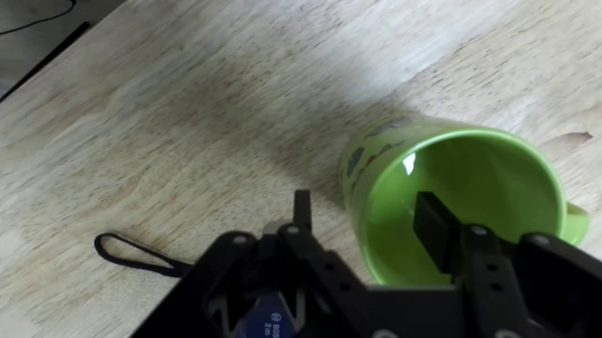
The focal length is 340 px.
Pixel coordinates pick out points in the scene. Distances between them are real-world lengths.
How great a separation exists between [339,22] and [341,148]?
0.259 ft

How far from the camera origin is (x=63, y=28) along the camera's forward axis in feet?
3.09

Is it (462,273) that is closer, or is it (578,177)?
(462,273)

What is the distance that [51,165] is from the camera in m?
0.23

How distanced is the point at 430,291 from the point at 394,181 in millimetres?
142

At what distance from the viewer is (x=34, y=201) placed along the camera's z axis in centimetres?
23.9

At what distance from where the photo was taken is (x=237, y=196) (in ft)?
0.78

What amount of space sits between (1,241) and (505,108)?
359 mm

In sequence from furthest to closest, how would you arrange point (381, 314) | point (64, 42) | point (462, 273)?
point (64, 42)
point (462, 273)
point (381, 314)

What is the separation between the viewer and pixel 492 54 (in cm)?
21.8

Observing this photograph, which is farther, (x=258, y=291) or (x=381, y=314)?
(x=258, y=291)

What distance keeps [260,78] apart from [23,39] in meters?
1.08

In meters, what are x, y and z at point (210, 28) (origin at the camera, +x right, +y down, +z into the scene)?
(-0.057, -0.088, 0.213)

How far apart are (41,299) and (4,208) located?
0.238 ft

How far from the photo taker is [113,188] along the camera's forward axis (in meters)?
0.24

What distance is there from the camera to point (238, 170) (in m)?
0.23

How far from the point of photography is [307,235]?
122mm

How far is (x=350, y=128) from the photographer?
22.8 cm

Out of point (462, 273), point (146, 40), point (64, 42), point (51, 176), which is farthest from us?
point (64, 42)

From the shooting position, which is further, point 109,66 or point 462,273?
point 109,66

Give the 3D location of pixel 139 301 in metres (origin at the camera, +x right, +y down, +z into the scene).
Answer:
(-0.122, 0.097, 0.258)

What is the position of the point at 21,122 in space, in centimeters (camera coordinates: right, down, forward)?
(-18.4, -3.2, 22.6)

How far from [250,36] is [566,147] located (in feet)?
0.72
